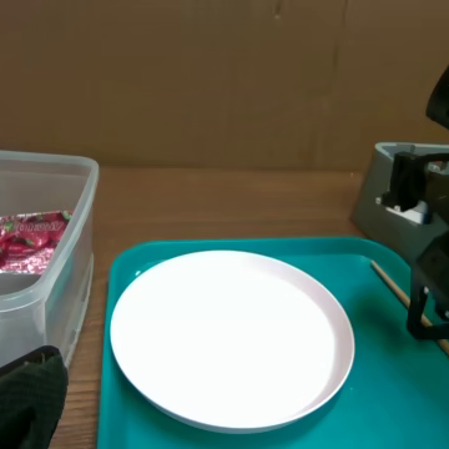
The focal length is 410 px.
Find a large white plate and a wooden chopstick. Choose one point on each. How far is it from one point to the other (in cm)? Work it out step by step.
Large white plate: pixel (233, 342), depth: about 32.1 cm
Wooden chopstick: pixel (400, 293), depth: about 40.9 cm
Offset across the image: about 16.4 cm
Depth offset = 40.9 - 32.1 = 8.8 cm
Distance = sqrt(offset across the image^2 + depth offset^2) = sqrt(16.4^2 + 8.8^2) = 18.6 cm
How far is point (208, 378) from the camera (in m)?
0.288
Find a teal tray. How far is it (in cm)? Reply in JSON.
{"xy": [389, 409], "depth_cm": 29.2}
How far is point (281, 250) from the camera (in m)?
0.442
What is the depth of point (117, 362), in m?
0.268
